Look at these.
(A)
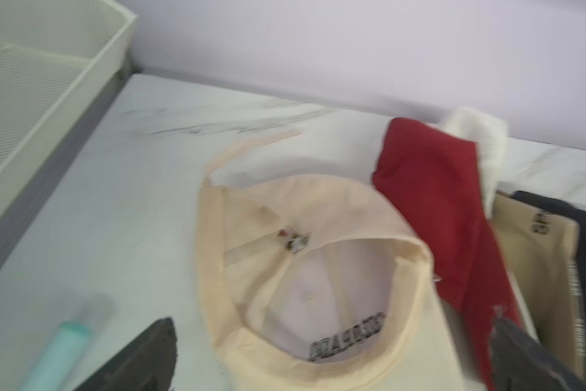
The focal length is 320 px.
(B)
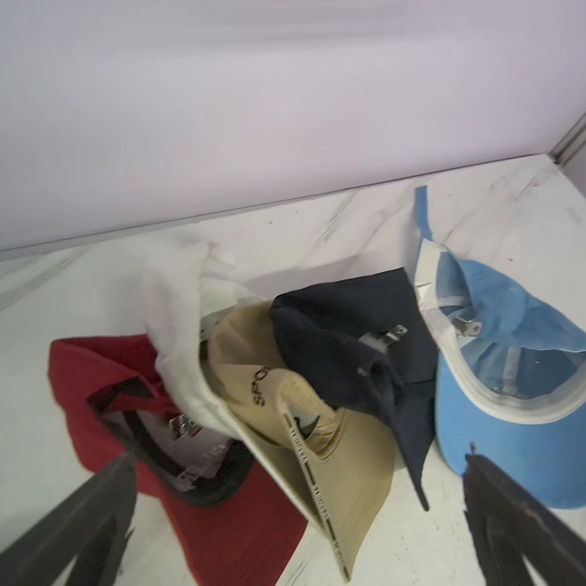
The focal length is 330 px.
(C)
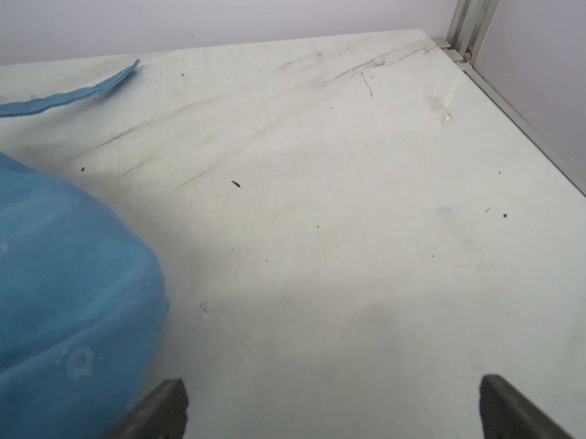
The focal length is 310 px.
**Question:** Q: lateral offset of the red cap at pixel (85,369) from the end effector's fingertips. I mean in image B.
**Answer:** Left 15.3 centimeters

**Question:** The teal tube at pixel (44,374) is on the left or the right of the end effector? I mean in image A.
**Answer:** Left

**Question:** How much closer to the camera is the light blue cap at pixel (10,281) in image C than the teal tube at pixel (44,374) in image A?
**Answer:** 12.2 centimeters

